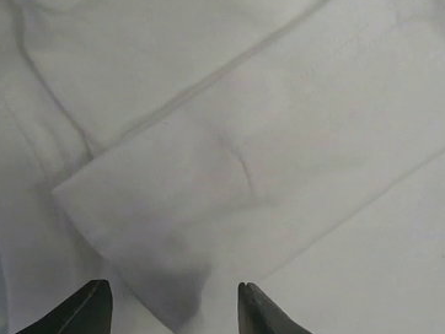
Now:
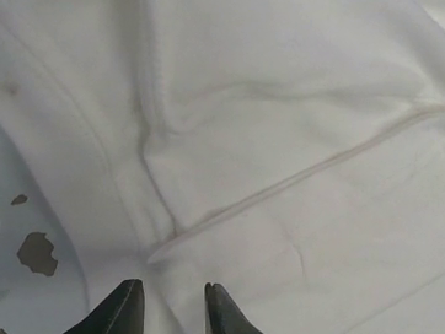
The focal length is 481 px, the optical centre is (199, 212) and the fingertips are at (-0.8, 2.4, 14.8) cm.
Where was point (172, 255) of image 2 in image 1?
[86, 182]
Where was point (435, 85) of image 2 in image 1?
out of view
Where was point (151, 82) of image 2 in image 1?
out of view
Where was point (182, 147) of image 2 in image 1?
[73, 38]
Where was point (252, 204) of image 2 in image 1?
[174, 108]
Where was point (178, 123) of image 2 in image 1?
out of view
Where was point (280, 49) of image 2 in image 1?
out of view
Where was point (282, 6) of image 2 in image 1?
out of view
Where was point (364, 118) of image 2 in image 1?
out of view
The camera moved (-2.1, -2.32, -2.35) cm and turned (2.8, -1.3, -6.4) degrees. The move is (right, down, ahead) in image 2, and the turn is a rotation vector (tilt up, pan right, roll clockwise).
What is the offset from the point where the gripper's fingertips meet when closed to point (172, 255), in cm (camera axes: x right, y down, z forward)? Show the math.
Match in image 1: (86, 182)
Lens distortion: small
With the camera's turn undone = (86, 182) rotated by (-2.8, 1.3, 6.4) degrees = (100, 194)
Parallax in x = 100 - 172 = -72 px
Pixels from centre = 100 - 199 = -99 px
Depth = (focal length * move right - pixels from centre * move ahead) / parallax = (481 * (-2.1) - (-99) * (-2.35)) / (-72) = (-1010.1 - 232.65) / (-72) = -1242.75 / (-72) = 17.3 cm
Right of the camera = (x - centre x) * depth / focal length = (172 - 199) * 17.3 / 481 = -1.0 cm
Down from the camera = (y - centre y) * depth / focal length = (255 - 212) * 17.3 / 481 = 1.5 cm
From the fingertips = (right, down, depth) - fingertips = (-1.0, 1.5, 17.3) - (-0.8, 2.4, 14.8) = (-0.2, -0.9, 2.5) cm
Would the fingertips close on that exact spot? no
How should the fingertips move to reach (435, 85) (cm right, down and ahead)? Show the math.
Match in image 1: out of view, so can't triangulate
Estimated depth ~ 17.2 cm
Right of the camera = (x - centre x) * depth / focal length = (435 - 199) * 17.2 / 481 = 8.4 cm
Down from the camera = (y - centre y) * depth / focal length = (85 - 212) * 17.2 / 481 = -4.5 cm
From the fingertips = (right, down, depth) - fingertips = (8.4, -4.5, 17.2) - (-0.8, 2.4, 14.8) = (9.2, -6.9, 2.4) cm
Would the fingertips close on that exact spot? no
